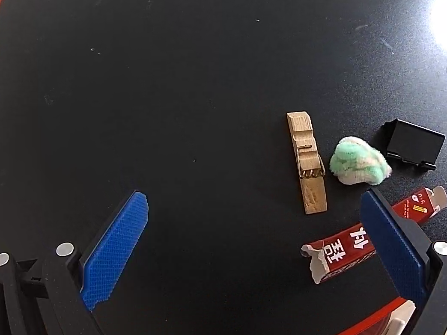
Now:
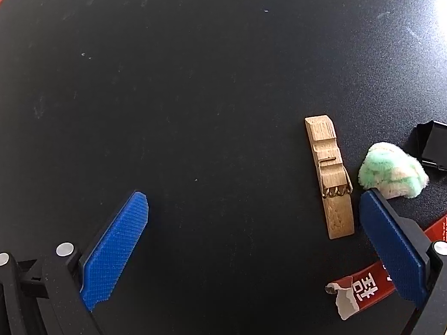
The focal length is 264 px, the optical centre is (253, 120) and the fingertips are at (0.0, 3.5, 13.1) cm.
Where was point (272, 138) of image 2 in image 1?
[259, 129]
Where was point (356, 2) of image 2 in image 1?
[338, 15]
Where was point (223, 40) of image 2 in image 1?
[219, 45]
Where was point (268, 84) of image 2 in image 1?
[257, 84]
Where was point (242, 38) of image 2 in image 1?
[235, 43]
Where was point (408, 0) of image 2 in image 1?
[386, 14]
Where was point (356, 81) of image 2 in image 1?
[332, 84]
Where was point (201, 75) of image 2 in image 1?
[199, 74]
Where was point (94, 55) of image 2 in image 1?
[102, 53]
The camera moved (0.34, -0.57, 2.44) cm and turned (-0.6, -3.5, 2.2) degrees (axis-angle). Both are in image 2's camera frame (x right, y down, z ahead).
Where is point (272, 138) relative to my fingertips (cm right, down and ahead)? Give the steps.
Same point in image 1: (259, 129)
Lens distortion: too large to triangulate
Depth ≈ 12.5 cm
Right of the camera = (x - centre x) × depth / focal length = (272 - 253) × 12.5 / 264 = 0.9 cm
Down from the camera = (y - centre y) × depth / focal length = (138 - 120) × 12.5 / 264 = 0.9 cm
Offset = (right, down, depth) - fingertips = (0.9, 0.9, 12.5) - (0.0, 3.5, 13.1) = (0.9, -2.6, -0.6) cm
Between the fingers? no
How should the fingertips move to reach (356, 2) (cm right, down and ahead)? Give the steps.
Same point in image 1: (338, 15)
Lens distortion: too large to triangulate
Depth ≈ 16.6 cm
Right of the camera ≈ 7.4 cm
Down from the camera ≈ -8.5 cm
Offset = (right, down, depth) - fingertips = (7.4, -8.5, 16.6) - (0.0, 3.5, 13.1) = (7.4, -12.0, 3.5) cm
Between the fingers? no
